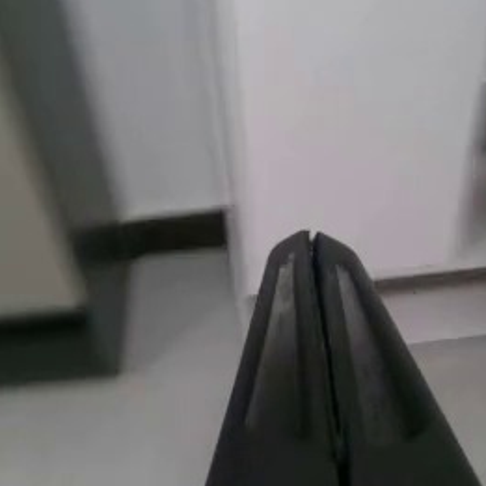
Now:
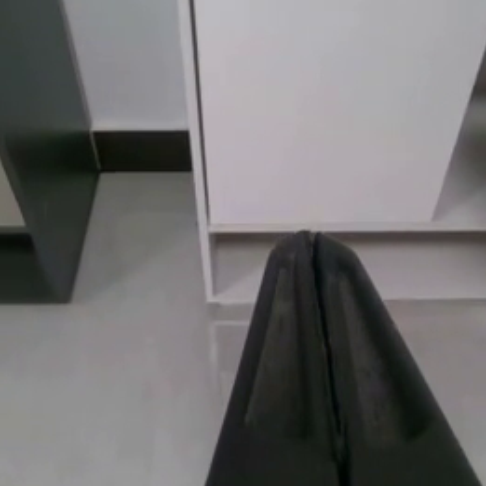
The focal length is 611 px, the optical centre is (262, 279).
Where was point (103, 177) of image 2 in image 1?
[137, 263]
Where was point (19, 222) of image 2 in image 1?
[72, 300]
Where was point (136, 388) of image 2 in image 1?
[195, 448]
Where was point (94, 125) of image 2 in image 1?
[125, 216]
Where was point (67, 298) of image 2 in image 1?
[120, 372]
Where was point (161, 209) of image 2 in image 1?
[197, 285]
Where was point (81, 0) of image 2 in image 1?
[114, 105]
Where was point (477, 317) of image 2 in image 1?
out of view
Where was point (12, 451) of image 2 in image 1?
out of view
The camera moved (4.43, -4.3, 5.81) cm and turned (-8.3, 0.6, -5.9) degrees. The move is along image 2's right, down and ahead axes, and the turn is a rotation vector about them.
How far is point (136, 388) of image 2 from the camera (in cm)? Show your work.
Match in image 1: (195, 448)
Lens distortion: small
Corrected for the turn = (195, 448) rotated by (8.3, -0.6, 5.9) degrees = (178, 348)
Shift in x = 178 - 136 = 42 px
Pixels from centre = 178 - 262 = -84 px
Depth = (focal length * move right - pixels from centre * move ahead) / shift = (611 * 4.43 - (-84) * 5.81) / 42 = (2706.73 - (-488.04)) / 42 = 3194.77 / 42 = 76.1 cm
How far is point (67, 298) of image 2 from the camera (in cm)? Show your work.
Match in image 1: (120, 372)
Lens distortion: small
Corrected for the turn = (120, 372) rotated by (8.3, -0.6, 5.9) degrees = (110, 268)
Shift in x = 110 - 67 = 43 px
Pixels from centre = 110 - 262 = -152 px
Depth = (focal length * move right - pixels from centre * move ahead) / shift = (611 * 4.43 - (-152) * 5.81) / 43 = (2706.73 - (-883.12)) / 43 = 3589.85 / 43 = 83.5 cm
